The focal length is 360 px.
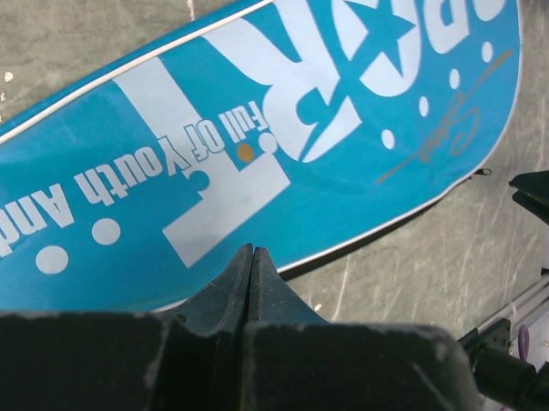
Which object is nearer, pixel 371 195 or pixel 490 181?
pixel 371 195

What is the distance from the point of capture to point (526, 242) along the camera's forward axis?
0.564m

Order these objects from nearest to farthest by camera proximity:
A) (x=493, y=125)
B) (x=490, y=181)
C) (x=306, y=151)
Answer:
(x=306, y=151)
(x=493, y=125)
(x=490, y=181)

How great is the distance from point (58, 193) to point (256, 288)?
0.373 feet

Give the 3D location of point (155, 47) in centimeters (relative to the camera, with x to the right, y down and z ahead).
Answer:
(-6.5, -8.6, 19.3)

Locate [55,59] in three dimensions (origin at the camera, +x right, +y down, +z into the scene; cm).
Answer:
(-11.2, -7.5, 18.0)

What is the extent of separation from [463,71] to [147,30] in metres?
0.307

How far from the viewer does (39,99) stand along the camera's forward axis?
6.98 inches

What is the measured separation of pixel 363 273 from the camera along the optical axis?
338 mm

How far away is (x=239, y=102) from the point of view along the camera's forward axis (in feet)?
0.704

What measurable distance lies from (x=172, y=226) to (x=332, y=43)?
0.172 metres

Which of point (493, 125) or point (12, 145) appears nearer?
point (12, 145)

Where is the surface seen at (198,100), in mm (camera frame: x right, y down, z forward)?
(-43, -59, 201)

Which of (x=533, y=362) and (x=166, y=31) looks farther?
(x=533, y=362)

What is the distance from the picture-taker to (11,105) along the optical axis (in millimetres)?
171

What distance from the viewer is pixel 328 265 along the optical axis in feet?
1.015

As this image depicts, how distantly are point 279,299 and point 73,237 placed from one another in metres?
0.115

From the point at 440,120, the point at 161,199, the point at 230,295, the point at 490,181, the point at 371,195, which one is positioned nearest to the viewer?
the point at 230,295

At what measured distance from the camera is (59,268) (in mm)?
154

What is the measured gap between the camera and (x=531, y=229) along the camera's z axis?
0.571m

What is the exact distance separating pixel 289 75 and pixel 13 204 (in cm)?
17.1

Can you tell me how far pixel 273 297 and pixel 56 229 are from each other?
4.57 inches

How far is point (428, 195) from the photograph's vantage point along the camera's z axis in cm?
33.1
